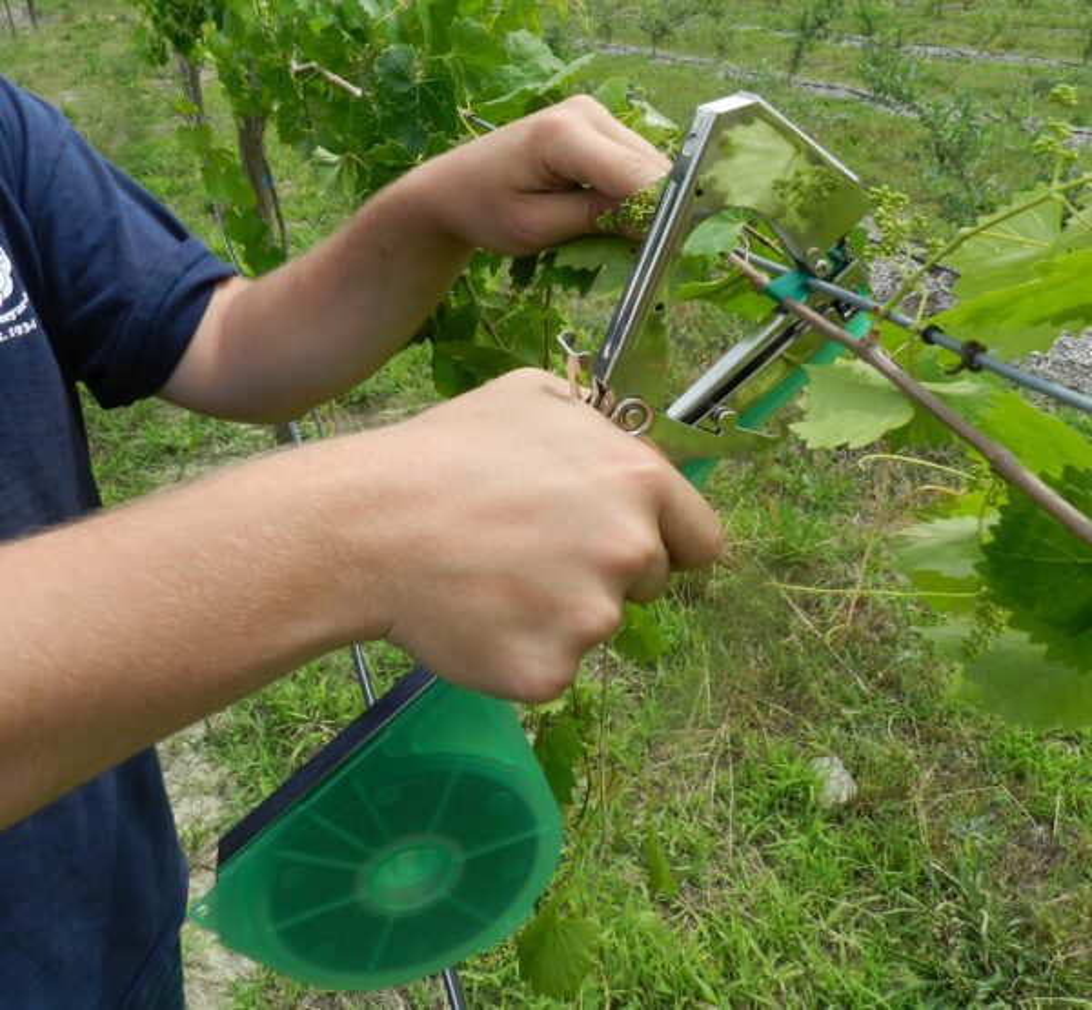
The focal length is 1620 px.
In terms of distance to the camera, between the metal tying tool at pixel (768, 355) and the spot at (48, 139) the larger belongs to the spot at (48, 139).
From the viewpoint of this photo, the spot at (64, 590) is 54.1 cm away.
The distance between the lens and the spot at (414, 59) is 93.1 cm.
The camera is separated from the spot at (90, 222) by 85.0 cm.
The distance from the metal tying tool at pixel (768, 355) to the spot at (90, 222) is 40.5 cm.
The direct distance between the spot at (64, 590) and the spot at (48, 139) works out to 37.2 cm.
